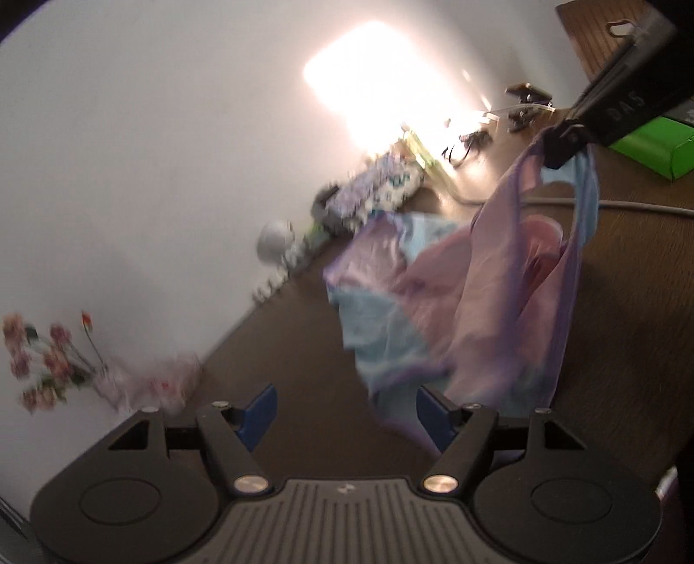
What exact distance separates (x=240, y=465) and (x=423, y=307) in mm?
245

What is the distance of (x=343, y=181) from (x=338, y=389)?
632mm

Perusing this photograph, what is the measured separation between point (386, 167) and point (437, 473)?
56.9 cm

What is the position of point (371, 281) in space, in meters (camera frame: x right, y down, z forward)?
(0.031, -0.042, 0.418)

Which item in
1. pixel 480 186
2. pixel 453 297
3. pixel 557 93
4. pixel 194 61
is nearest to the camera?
pixel 453 297

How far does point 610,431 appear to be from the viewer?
10.7 centimetres

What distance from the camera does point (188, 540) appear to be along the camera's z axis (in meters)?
0.041

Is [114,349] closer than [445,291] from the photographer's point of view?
No

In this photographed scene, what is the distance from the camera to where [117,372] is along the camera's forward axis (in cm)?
77.9

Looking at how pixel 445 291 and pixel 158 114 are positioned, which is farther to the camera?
pixel 158 114

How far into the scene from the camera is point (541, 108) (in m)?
0.425

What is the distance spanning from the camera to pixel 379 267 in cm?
43.8

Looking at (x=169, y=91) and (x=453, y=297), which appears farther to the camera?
(x=169, y=91)

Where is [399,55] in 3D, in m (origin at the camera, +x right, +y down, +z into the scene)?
(0.139, -0.697, 0.656)

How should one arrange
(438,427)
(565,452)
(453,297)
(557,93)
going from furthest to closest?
(557,93), (453,297), (438,427), (565,452)

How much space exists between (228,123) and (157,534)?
33.70 inches

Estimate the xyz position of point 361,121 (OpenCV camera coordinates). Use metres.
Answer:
(0.035, -0.494, 0.723)

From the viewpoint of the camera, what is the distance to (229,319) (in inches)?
33.97

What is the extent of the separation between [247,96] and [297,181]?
27.1cm

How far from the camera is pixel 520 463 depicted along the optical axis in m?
0.062

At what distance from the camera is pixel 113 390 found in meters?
0.752

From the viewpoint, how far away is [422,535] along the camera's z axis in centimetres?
4.6

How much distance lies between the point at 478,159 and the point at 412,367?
16.78 inches
